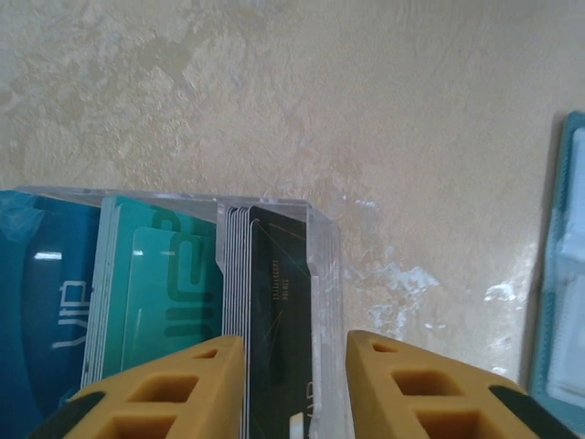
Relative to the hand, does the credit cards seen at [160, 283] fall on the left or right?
Left.
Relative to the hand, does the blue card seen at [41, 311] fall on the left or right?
Left.
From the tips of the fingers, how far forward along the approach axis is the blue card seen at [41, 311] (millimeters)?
14 millimeters.
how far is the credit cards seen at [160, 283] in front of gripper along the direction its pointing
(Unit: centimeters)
2.8 centimeters.
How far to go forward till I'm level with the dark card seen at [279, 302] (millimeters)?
34 millimeters.
